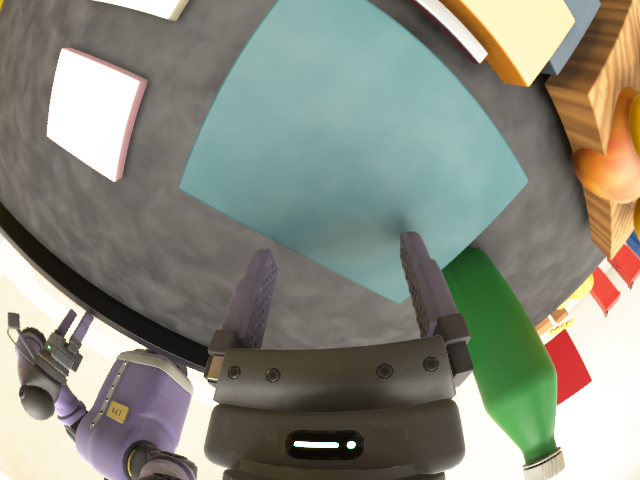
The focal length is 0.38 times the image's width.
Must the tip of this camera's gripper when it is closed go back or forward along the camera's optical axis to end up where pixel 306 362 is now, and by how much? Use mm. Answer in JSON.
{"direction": "back", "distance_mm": 66}

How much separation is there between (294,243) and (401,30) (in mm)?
123

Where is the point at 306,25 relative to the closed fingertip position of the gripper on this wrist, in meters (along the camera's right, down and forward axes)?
(-0.014, -0.096, -0.057)

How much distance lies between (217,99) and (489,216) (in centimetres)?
16.5

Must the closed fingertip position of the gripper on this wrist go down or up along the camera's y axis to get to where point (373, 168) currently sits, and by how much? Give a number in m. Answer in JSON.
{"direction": "up", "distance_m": 0.041}

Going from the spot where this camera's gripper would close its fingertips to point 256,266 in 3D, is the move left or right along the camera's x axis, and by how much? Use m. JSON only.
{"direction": "left", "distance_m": 0.040}

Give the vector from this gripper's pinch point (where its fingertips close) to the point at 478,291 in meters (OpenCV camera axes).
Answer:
(0.135, 0.040, 0.055)

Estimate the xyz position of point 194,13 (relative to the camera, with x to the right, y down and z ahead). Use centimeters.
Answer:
(-9.2, -16.6, 10.5)

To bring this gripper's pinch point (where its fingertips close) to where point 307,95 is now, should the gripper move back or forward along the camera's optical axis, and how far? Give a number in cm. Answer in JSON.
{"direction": "back", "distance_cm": 3.8}

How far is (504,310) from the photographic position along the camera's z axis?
0.157 metres

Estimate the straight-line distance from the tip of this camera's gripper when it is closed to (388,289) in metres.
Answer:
0.058

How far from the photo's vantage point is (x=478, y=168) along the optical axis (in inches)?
4.30

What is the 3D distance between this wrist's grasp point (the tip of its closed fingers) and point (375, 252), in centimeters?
2.8

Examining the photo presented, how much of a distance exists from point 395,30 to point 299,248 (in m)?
0.124

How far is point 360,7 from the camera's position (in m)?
0.067

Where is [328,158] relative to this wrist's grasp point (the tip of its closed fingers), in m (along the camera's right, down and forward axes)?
(-0.005, -0.045, -0.020)

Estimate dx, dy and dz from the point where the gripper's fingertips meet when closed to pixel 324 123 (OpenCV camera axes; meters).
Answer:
(-0.007, -0.059, -0.030)

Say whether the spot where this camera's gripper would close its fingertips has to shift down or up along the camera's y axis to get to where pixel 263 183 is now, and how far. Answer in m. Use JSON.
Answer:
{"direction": "up", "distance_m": 0.035}

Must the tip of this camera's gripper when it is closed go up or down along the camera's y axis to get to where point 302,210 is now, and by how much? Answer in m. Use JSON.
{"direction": "up", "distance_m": 0.022}

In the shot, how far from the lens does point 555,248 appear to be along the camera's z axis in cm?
23.5
